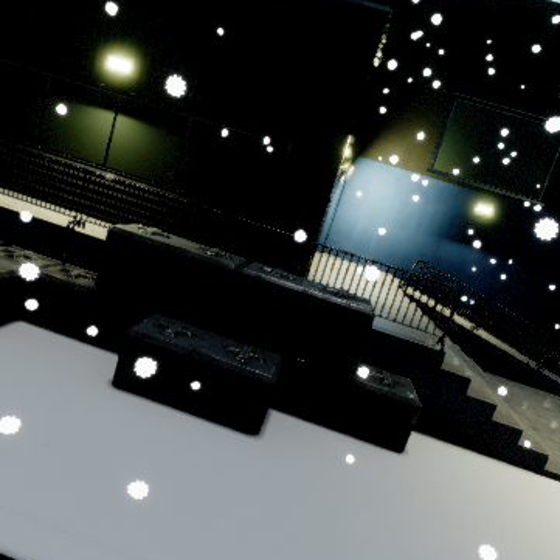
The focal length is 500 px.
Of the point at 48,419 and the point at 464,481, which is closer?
the point at 48,419

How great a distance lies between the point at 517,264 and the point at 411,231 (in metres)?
3.67

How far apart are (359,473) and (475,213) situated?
1302 centimetres

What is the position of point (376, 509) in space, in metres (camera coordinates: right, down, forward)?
(1.05, 2.51, 5.43)

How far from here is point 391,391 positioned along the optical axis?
22.7 feet

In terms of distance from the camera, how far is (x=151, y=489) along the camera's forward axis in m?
4.60

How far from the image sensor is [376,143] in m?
17.0

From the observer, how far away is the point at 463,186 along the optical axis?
55.2 feet

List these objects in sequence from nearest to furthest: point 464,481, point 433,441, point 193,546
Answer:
point 193,546 < point 464,481 < point 433,441

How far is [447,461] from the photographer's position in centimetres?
721

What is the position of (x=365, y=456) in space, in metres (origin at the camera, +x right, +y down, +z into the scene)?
(1.13, 2.34, 6.58)

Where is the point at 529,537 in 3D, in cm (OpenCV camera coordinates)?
(293, 302, 585)

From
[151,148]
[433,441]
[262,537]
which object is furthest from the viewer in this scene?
[151,148]

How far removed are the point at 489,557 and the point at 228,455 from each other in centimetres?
273

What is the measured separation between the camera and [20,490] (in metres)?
4.08

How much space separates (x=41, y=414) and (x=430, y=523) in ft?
14.4

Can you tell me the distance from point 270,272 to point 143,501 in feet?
12.2

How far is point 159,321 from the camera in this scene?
671 cm

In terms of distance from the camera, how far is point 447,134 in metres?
16.8

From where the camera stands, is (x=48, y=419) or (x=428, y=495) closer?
(x=48, y=419)

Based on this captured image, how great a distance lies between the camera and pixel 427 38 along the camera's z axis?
1634cm

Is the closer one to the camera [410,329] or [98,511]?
[98,511]

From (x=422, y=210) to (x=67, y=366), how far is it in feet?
44.5
